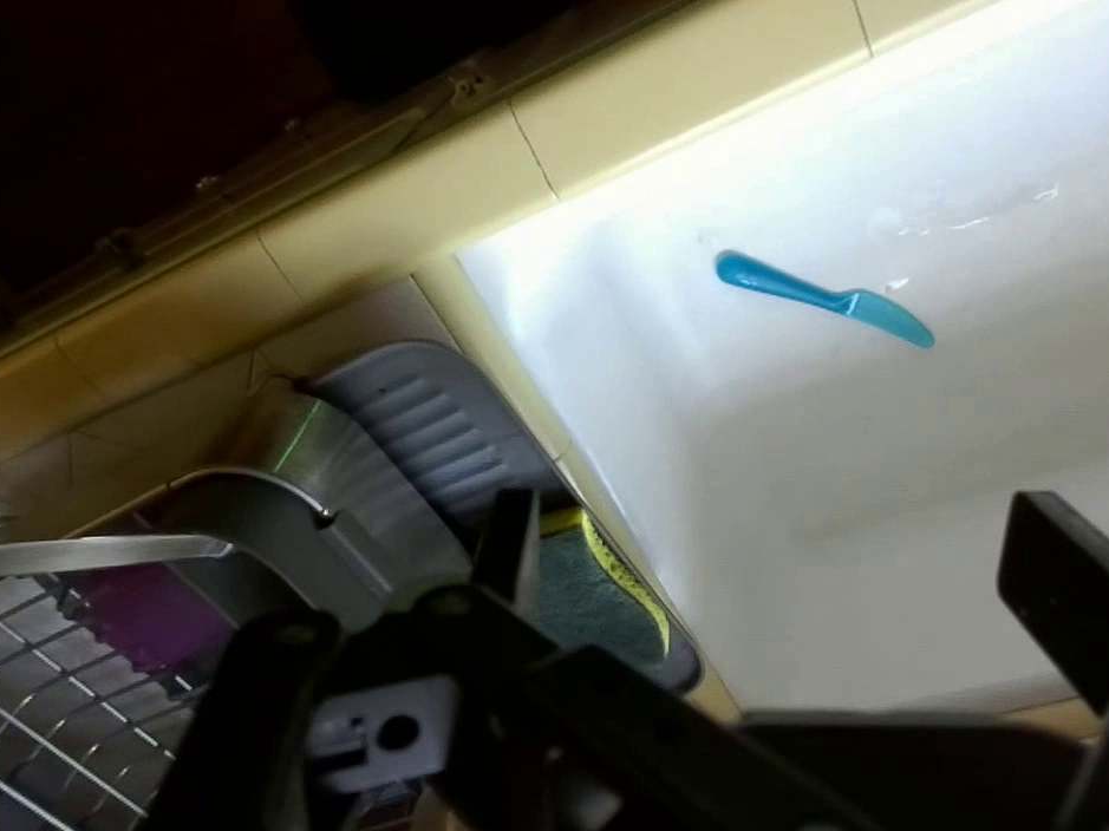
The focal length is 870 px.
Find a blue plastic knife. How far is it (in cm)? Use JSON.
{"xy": [827, 299], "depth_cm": 63.2}
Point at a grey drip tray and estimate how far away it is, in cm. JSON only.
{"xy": [419, 430], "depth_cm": 46.4}
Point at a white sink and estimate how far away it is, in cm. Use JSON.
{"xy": [1022, 438], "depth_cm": 68.7}
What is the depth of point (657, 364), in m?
0.656
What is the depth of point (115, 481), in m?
0.492
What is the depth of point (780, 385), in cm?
68.0
